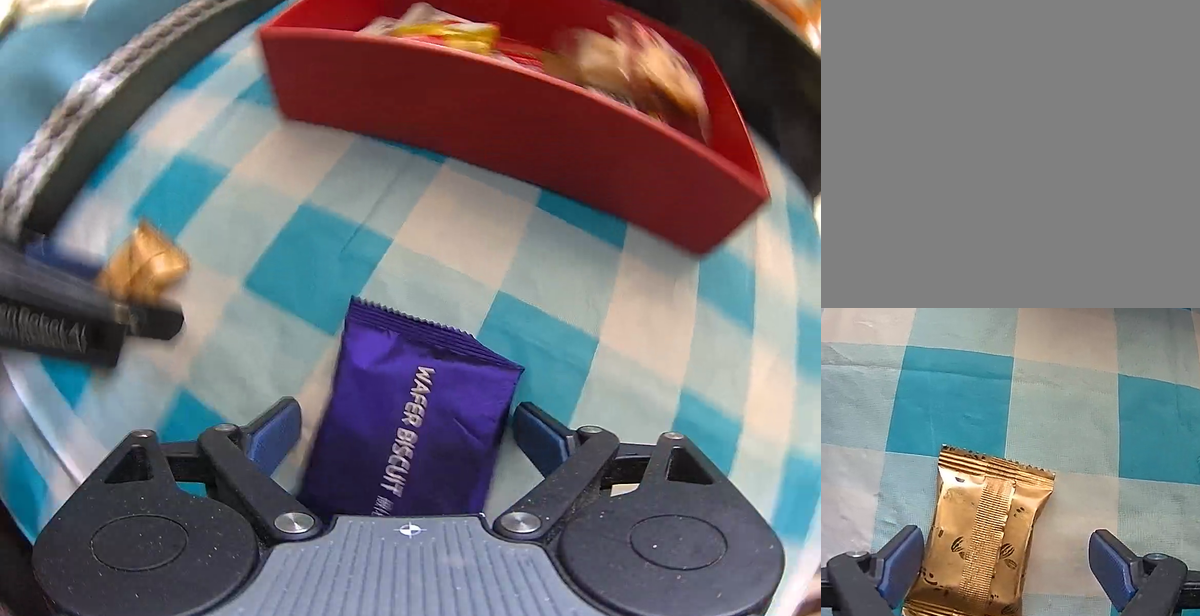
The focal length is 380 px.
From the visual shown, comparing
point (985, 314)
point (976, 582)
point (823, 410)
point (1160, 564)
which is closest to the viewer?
point (1160, 564)

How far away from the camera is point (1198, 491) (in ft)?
0.584

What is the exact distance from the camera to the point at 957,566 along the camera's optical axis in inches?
5.82

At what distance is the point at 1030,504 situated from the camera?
0.156 meters

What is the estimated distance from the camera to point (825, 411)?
168 mm

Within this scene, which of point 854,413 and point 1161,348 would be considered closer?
point 854,413

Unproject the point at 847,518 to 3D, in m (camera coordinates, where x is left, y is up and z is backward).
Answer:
(0.072, -0.025, -0.157)

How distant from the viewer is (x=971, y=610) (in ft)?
0.482

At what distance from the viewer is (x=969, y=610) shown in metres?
0.147

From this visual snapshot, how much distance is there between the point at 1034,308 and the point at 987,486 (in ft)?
0.334

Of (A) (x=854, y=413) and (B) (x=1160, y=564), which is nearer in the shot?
(B) (x=1160, y=564)

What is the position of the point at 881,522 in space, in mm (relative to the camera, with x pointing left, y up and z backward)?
(56, -27, -159)

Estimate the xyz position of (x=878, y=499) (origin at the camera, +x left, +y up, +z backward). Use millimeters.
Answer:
(58, -17, -161)

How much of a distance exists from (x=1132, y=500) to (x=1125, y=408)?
4.6 cm

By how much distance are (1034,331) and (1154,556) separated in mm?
131

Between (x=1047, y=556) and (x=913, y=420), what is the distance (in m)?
0.086

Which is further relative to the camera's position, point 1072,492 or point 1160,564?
point 1072,492

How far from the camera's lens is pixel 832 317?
181mm

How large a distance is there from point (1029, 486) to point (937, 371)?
0.236 ft

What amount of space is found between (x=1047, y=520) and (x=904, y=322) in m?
0.122

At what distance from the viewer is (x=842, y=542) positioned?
15.4 centimetres

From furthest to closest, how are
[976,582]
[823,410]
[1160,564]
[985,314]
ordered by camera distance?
[985,314]
[823,410]
[976,582]
[1160,564]

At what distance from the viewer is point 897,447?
168 mm
